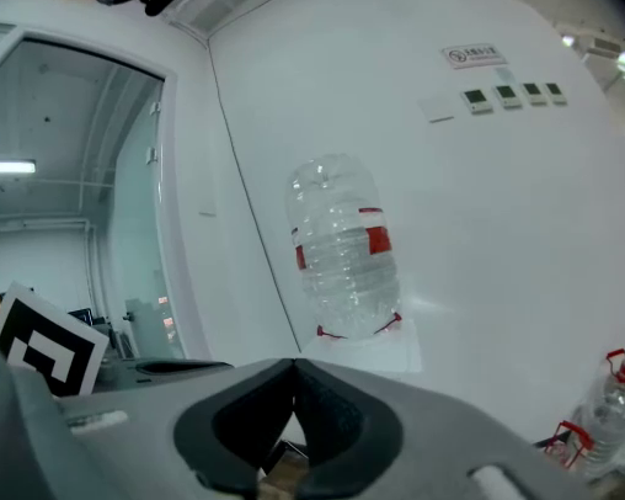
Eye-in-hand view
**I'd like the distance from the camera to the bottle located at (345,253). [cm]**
About 39.8 cm.

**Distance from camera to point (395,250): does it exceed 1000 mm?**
No.

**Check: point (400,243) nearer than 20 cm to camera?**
No.

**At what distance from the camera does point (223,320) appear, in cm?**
That's 75.1 cm.

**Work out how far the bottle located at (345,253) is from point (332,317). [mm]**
Somewhere around 162 mm.

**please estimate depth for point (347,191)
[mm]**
The depth is 413 mm.

